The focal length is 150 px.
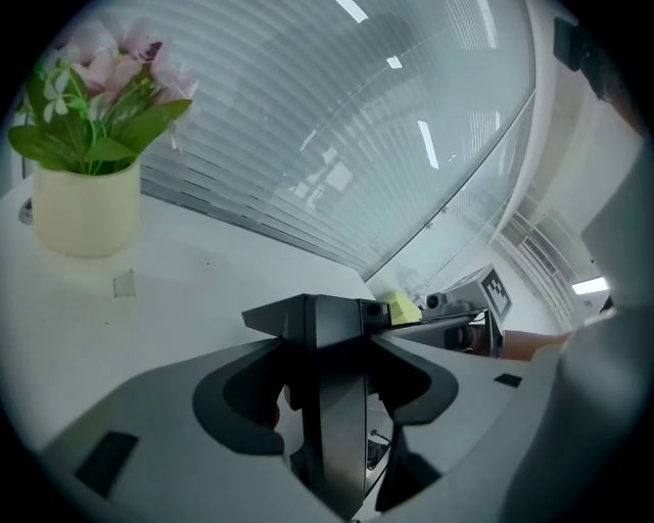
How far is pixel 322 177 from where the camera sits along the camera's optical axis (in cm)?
29.7

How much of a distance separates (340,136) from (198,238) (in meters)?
0.300

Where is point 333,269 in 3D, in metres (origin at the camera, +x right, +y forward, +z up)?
(0.021, 0.440, -0.020)

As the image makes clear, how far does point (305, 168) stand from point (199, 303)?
0.917ft

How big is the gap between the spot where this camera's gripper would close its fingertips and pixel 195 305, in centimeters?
14.8

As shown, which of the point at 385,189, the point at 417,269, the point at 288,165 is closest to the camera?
the point at 288,165

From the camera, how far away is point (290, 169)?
0.851 feet

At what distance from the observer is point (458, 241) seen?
96.8cm

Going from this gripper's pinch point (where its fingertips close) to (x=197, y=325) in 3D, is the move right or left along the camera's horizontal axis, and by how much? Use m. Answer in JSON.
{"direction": "left", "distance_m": 0.137}

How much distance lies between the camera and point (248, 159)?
8.52 inches

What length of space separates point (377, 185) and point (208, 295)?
0.416 metres

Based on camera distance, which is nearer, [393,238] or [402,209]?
[402,209]

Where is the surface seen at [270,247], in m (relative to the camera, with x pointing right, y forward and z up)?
(-0.111, 0.294, 0.029)

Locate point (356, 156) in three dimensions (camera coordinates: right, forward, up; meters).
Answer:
(0.063, 0.288, 0.225)

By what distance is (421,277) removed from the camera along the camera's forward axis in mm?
1137

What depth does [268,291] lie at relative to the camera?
220mm

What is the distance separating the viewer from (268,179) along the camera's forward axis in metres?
0.256

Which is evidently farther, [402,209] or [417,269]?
[417,269]

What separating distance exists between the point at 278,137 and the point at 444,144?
1.532ft

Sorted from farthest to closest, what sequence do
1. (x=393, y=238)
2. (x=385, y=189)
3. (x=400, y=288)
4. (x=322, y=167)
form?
(x=400, y=288) → (x=393, y=238) → (x=385, y=189) → (x=322, y=167)

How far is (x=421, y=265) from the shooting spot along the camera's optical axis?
2.982 ft

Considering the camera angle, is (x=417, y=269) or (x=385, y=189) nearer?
(x=385, y=189)

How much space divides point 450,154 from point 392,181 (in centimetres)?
25.7

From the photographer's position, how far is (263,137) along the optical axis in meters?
0.200

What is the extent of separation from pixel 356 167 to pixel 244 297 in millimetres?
333

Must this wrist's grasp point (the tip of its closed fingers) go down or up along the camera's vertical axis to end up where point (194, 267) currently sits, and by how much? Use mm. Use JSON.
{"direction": "up", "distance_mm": 47}

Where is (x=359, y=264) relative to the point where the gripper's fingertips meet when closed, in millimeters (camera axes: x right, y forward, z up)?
(121, 485, 46)
